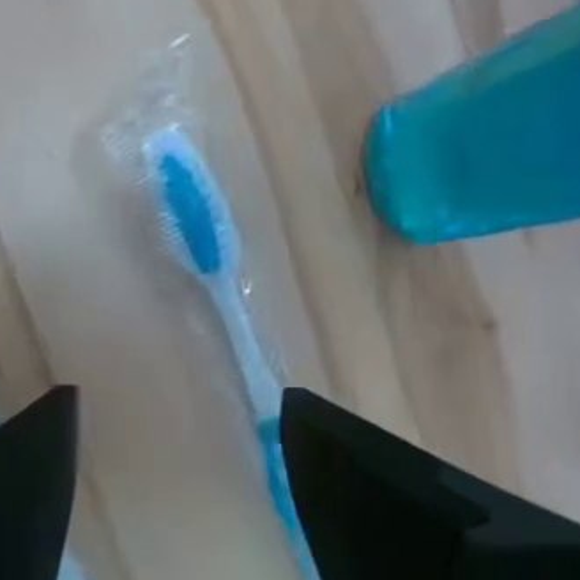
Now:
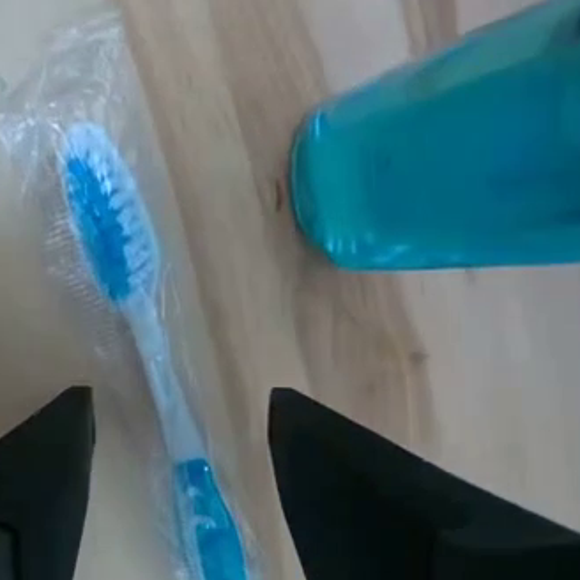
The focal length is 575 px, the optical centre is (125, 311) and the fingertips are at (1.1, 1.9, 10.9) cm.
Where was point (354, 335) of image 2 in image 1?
[430, 305]
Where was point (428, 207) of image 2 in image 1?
[496, 180]
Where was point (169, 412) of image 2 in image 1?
[252, 375]
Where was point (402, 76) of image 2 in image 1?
[465, 71]
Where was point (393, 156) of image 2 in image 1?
[462, 139]
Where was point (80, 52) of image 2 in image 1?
[163, 69]
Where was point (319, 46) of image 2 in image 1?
[385, 51]
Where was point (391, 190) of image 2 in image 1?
[461, 168]
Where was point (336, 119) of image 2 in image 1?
[407, 112]
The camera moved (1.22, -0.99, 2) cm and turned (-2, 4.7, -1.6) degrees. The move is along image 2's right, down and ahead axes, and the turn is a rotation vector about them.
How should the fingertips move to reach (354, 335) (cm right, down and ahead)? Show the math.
Same point in image 1: (430, 305)
Lens distortion: small
Without the rotation = (430, 305) rotated by (2, -4.7, 1.6) degrees = (372, 293)
Disparity in y = 293 - 335 = -42 px
Pixels from centre = 293 - 311 = -18 px
Depth = (focal length * move down - pixels from centre * move ahead) / disparity = (575 * (-0.99) - (-18) * 2) / (-42) = (-569.25 - (-36)) / (-42) = -533.25 / (-42) = 12.7 cm
Right of the camera = (x - centre x) * depth / focal length = (354 - 125) * 12.7 / 575 = 5.1 cm
Down from the camera = (y - centre y) * depth / focal length = (335 - 311) * 12.7 / 575 = 0.5 cm
Offset = (right, down, depth) - fingertips = (5.1, 0.5, 12.7) - (1.1, 1.9, 10.9) = (4.0, -1.4, 1.8) cm
Between the fingers? no
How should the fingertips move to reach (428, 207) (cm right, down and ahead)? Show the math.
Same point in image 1: (496, 180)
Lens distortion: small
Without the rotation = (496, 180) rotated by (2, -4.7, 1.6) degrees = (439, 175)
Disparity in y = 175 - 207 = -32 px
Pixels from centre = 175 - 311 = -136 px
Depth = (focal length * move down - pixels from centre * move ahead) / disparity = (575 * (-0.99) - (-136) * 2) / (-32) = (-569.25 - (-272)) / (-32) = -297.25 / (-32) = 9.3 cm
Right of the camera = (x - centre x) * depth / focal length = (428 - 125) * 9.3 / 575 = 4.9 cm
Down from the camera = (y - centre y) * depth / focal length = (207 - 311) * 9.3 / 575 = -1.7 cm
Offset = (right, down, depth) - fingertips = (4.9, -1.7, 9.3) - (1.1, 1.9, 10.9) = (3.8, -3.6, -1.6) cm
Between the fingers? no
